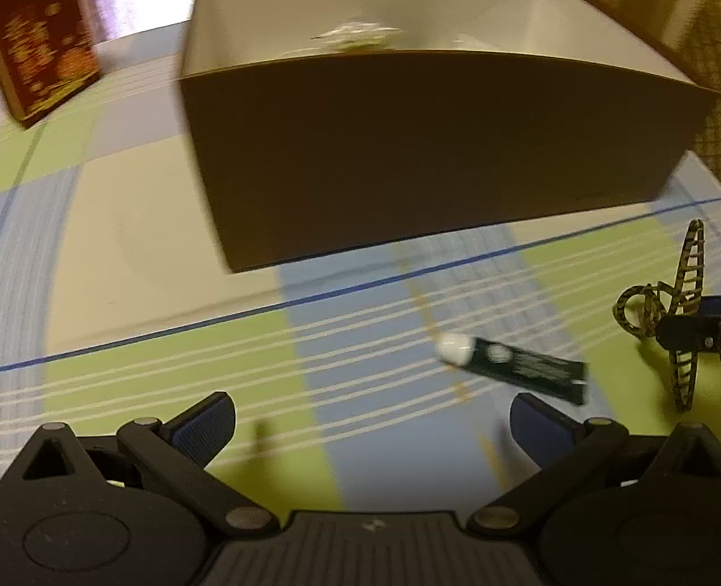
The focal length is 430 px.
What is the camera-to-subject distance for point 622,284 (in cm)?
24.3

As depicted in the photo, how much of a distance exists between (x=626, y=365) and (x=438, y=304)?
119 mm

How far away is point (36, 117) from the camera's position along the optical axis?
311 millimetres

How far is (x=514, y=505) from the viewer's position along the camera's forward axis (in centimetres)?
6.3

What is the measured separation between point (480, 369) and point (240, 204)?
0.456ft

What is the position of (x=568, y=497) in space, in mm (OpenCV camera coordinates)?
(38, 38, 65)

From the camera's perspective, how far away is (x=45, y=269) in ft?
0.735

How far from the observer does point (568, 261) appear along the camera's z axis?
25.0 centimetres

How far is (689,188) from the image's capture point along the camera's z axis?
0.315 m

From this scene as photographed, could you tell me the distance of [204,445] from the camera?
0.113 m

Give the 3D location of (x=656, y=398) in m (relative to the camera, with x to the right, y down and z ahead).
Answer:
(0.171, 0.061, 0.197)

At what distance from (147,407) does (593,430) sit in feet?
0.621

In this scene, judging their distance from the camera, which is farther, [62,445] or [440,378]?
[440,378]

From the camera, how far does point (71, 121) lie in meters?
0.316

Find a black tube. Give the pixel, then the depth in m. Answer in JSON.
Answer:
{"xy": [517, 366], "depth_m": 0.198}

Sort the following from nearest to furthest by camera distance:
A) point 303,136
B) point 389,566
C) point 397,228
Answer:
point 389,566, point 303,136, point 397,228

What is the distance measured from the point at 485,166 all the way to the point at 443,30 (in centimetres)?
26.1

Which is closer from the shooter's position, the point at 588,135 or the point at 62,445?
the point at 62,445
